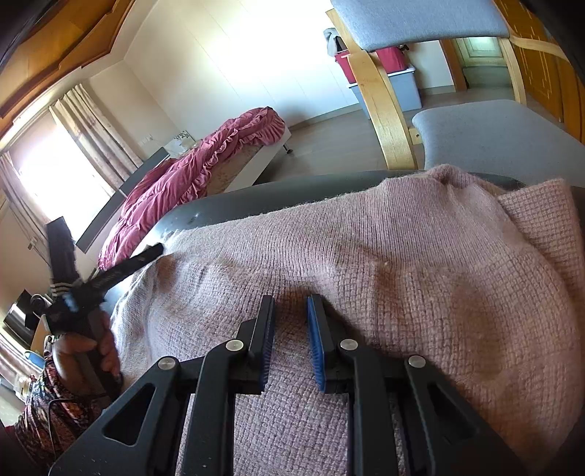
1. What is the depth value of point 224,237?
about 18cm
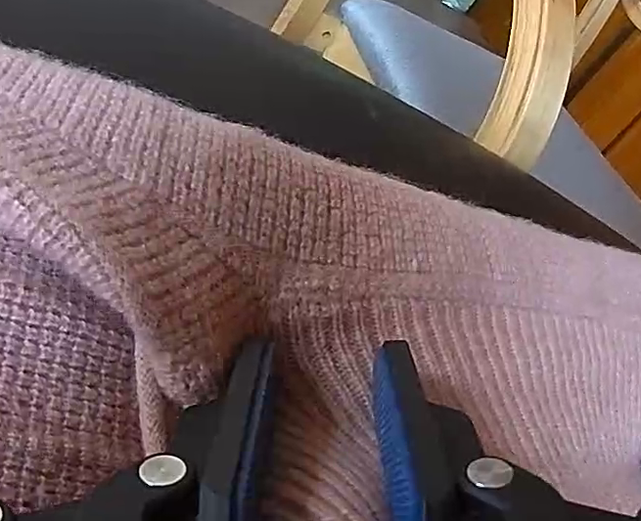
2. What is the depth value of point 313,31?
about 61cm
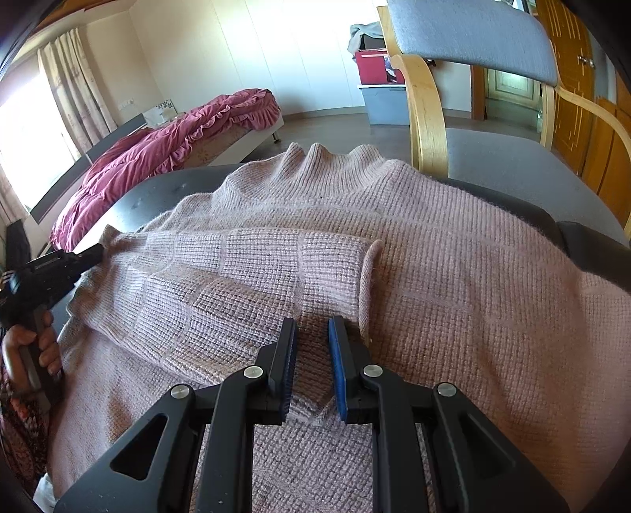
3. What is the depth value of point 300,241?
about 14cm
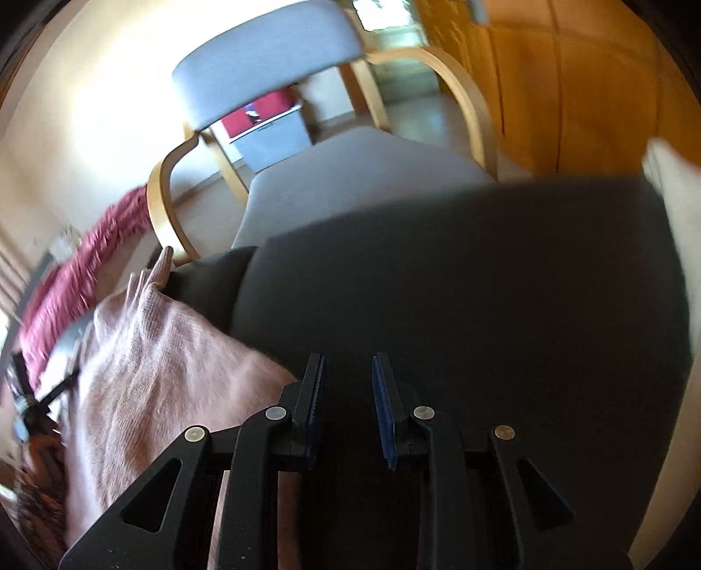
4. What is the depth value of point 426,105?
about 163cm
